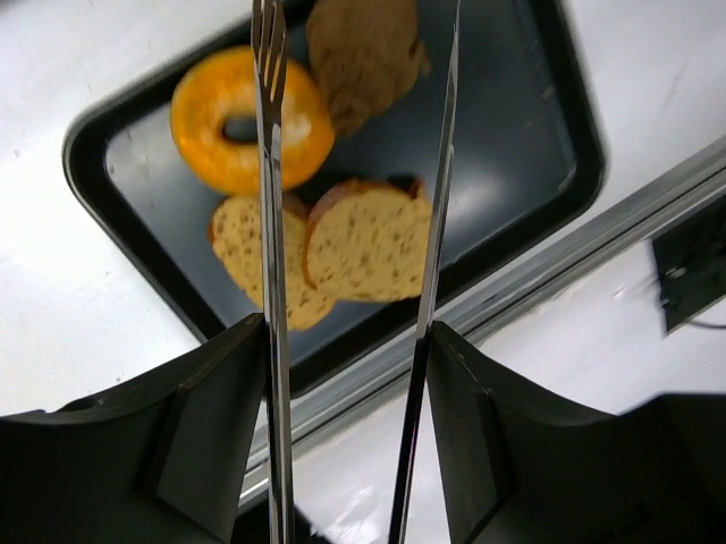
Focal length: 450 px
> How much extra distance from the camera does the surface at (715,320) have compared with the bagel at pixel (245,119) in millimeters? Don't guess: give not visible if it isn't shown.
200 mm more distance.
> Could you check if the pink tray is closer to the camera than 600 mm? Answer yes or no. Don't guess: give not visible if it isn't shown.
not visible
